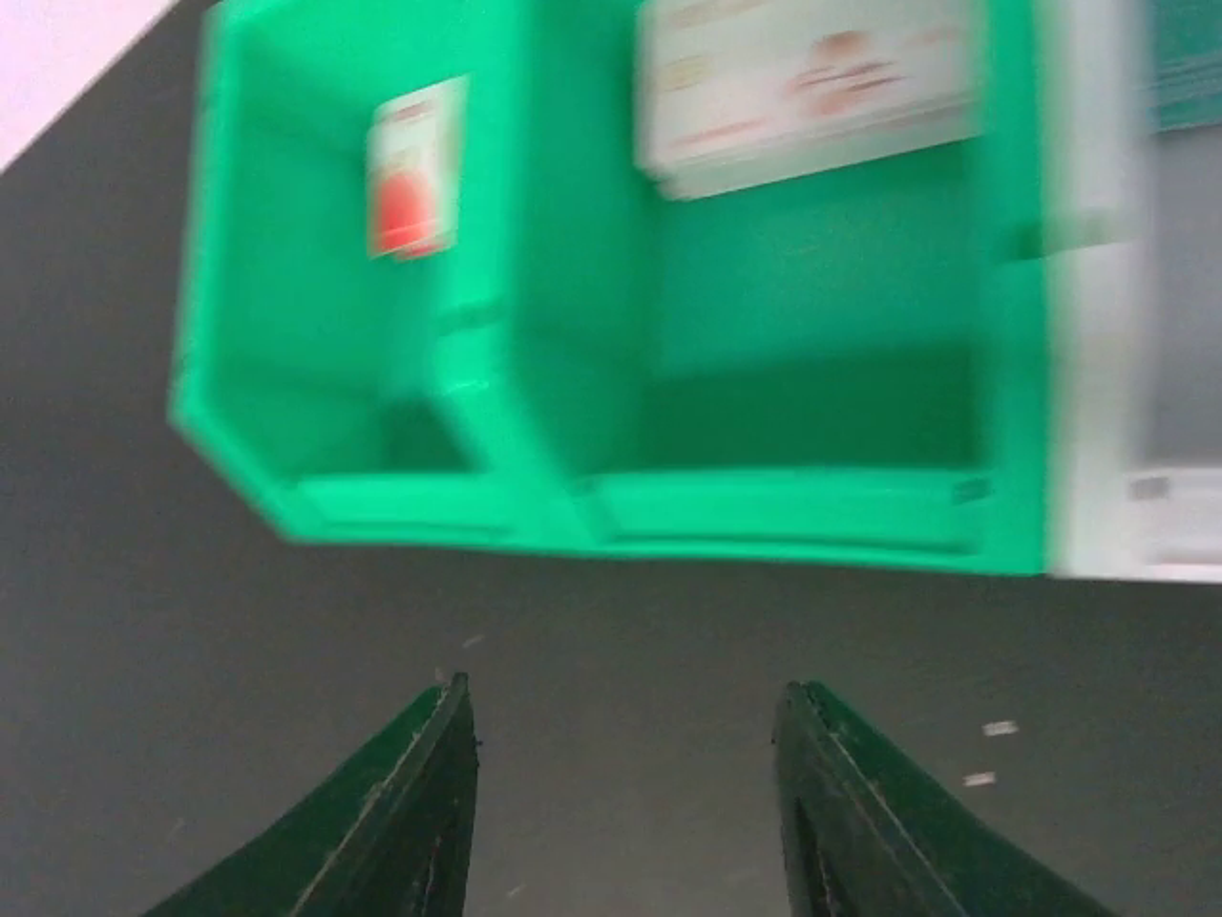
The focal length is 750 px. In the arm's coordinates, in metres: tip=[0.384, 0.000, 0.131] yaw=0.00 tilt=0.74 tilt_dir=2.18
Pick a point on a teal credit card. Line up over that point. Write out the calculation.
Teal credit card: pixel (1177, 77)
Going straight down, the gripper lands at: (835, 633)
Error right in the image ~ 0.084 m
Error up in the image ~ 0.128 m
Image right, in the arm's axes = (cos(yaw), sin(yaw)) = (cos(0.00), sin(0.00)) = (1.000, 0.000)
Image up, in the arm's axes = (-sin(yaw), cos(yaw)) = (0.000, 1.000)
Move = error right * image right + error up * image up = 0.084 * (1.000, 0.000) + 0.128 * (0.000, 1.000) = (0.084, 0.128) m
New position = tip + move = (0.384, 0.000) + (0.084, 0.128) = (0.468, 0.128) m
Distance to move = sqrt(0.084**2 + 0.128**2) = 0.153 m
Lined up before the move (within 0.02 m)? 0.153 >= 0.02, so no
